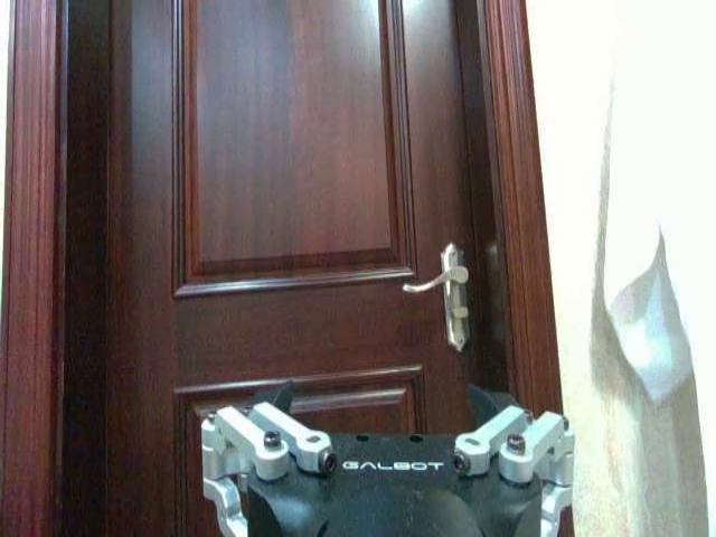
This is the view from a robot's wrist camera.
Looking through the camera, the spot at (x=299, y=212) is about six hundred seventy-nine millimetres away.
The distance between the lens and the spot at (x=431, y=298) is six hundred sixty-nine millimetres.
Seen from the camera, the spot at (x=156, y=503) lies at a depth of six hundred nineteen millimetres.
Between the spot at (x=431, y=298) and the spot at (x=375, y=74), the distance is three hundred forty-four millimetres.
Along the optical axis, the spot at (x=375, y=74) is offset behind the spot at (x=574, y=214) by one hundred twenty millimetres.
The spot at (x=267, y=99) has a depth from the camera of seven hundred millimetres.
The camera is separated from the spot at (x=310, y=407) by six hundred forty-five millimetres.
